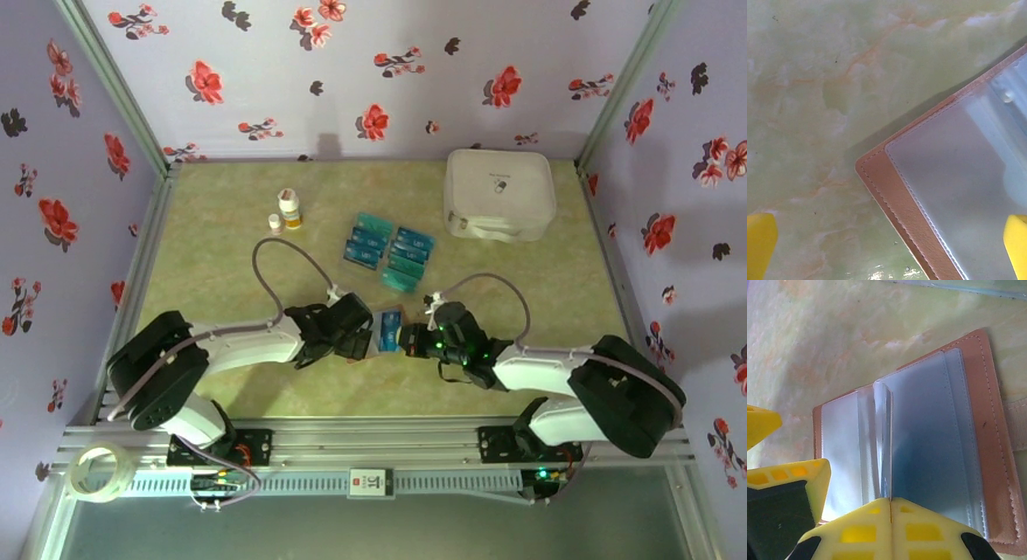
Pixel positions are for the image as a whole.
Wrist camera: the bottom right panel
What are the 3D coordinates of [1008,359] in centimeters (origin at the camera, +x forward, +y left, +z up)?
(10.9, -5.9, 2.9)

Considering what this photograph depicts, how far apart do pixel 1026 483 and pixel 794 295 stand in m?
0.36

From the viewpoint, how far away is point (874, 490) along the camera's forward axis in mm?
155

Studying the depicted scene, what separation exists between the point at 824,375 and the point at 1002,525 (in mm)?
197

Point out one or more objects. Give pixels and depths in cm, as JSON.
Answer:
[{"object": "card holder", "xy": [992, 432], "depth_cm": 10.7}]

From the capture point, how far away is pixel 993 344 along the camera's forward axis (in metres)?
0.12

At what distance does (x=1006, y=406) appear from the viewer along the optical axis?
0.11 m

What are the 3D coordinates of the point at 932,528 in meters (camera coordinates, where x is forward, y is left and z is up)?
(0.069, -0.014, -0.033)

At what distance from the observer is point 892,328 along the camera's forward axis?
169 millimetres

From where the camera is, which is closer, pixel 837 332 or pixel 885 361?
pixel 885 361

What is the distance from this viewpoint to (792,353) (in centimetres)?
29.7

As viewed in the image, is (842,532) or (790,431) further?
(790,431)

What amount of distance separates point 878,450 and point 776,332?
0.989 feet

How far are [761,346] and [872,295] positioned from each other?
0.984 ft

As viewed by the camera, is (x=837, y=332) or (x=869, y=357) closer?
(x=869, y=357)

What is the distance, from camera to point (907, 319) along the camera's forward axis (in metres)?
0.16

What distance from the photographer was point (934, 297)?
0.478 ft

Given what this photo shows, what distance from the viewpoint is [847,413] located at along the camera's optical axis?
0.19m
